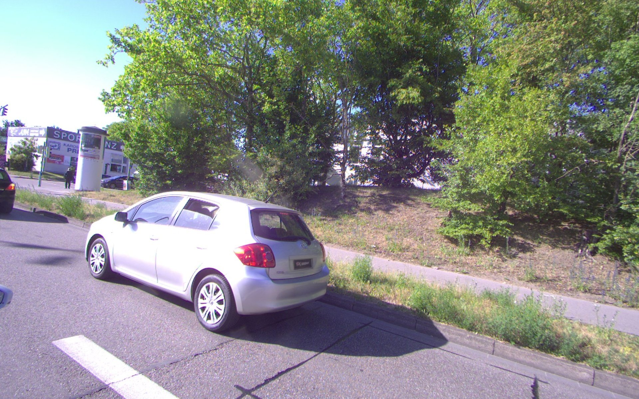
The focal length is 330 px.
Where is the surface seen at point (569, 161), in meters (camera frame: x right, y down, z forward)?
(6.83, -1.25, 9.01)

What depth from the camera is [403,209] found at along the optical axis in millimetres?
12819

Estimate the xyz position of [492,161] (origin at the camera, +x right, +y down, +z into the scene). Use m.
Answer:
(5.03, -1.34, 9.60)

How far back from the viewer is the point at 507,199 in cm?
1071

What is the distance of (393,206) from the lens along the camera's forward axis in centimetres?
1315

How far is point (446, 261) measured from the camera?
896 cm

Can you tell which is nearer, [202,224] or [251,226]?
[251,226]

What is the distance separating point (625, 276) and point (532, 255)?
189 cm

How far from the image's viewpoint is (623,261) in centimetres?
805

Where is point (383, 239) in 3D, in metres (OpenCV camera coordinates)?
(2.03, 0.98, 10.71)

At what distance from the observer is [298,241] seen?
3.95 meters

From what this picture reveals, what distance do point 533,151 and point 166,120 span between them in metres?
15.4

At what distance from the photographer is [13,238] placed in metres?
7.06

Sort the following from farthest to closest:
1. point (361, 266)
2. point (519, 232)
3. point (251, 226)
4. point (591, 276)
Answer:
point (519, 232)
point (591, 276)
point (361, 266)
point (251, 226)

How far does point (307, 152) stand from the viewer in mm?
15628

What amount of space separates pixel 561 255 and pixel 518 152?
303 cm

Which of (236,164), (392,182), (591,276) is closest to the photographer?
(591,276)

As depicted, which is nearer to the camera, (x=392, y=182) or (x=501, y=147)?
(x=501, y=147)

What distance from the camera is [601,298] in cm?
701

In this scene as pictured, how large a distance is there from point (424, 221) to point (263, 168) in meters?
6.89

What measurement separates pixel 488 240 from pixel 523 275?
2.08 metres

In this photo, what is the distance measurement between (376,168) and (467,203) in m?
6.31

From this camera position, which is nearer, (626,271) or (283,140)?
(626,271)
